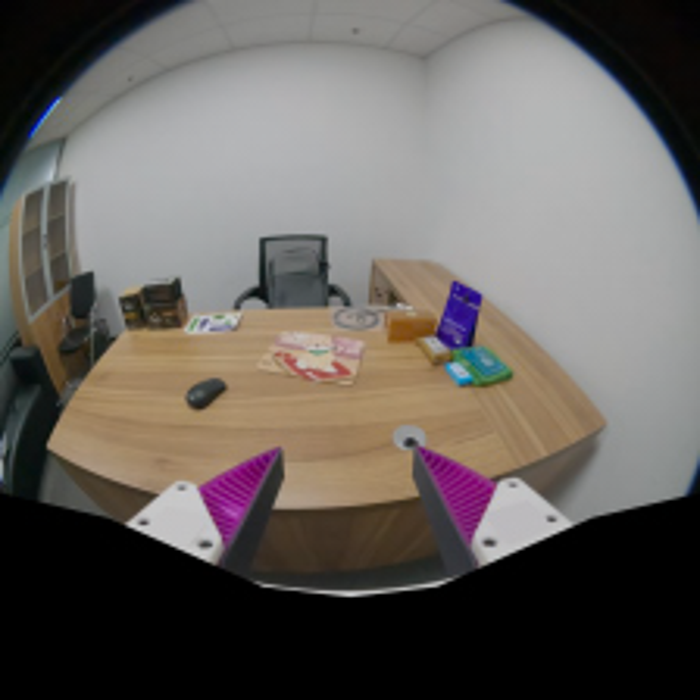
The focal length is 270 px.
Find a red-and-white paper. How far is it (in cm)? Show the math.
Pixel: (307, 364)
Edges: (271, 350), (358, 363)
Apparent span = sqrt((358 - 271)**2 + (363 - 350)**2) = 88 px
True span ~ 24.3 cm
Depth = focal length * true span / apparent span = 270 * 24.3 / 88 = 74.6 cm
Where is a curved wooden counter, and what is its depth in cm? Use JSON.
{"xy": [314, 423], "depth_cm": 54.2}
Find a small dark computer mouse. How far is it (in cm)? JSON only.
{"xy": [204, 395], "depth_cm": 53.8}
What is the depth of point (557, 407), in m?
0.596
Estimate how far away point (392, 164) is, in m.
1.672
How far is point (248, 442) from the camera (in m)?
0.482
